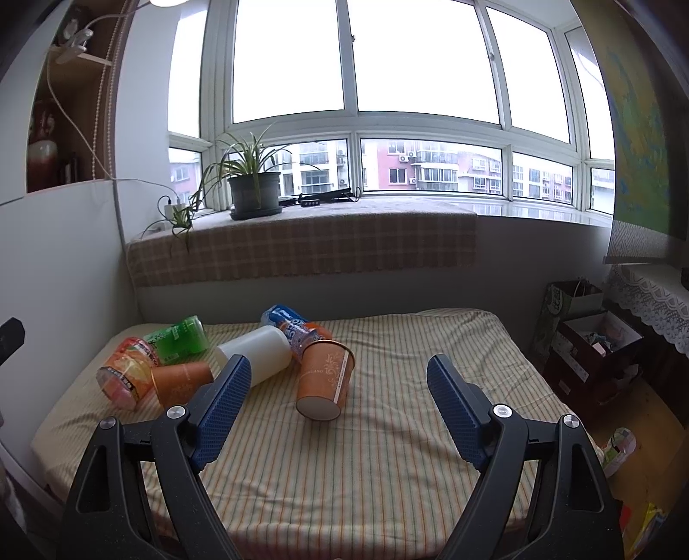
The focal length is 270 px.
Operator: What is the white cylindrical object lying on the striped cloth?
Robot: It looks like a plain white bottle or container lying on its side.
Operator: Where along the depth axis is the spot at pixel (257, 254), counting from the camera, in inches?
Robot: 21.8
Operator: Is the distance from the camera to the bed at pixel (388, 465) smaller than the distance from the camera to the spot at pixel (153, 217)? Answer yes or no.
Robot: yes
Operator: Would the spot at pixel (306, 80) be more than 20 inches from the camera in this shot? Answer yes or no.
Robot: yes
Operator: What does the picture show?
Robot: Two dark robot grippers reach over a striped cloth surface with cups and bottles lying on it, in front of a wide window with a plant on the sill.
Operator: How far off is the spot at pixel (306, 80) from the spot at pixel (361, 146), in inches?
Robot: 17.4
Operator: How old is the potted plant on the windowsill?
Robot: The photo can't show how old the plant is.
